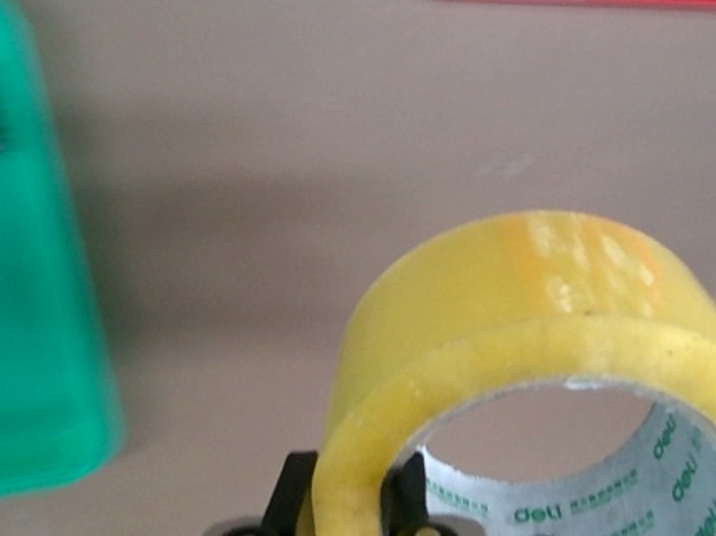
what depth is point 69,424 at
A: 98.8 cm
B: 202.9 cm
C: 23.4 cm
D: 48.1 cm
D
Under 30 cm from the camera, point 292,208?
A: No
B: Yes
A
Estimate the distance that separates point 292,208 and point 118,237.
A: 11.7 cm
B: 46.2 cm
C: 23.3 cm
A
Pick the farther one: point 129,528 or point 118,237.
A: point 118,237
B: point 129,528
B
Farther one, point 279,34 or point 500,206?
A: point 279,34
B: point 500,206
B
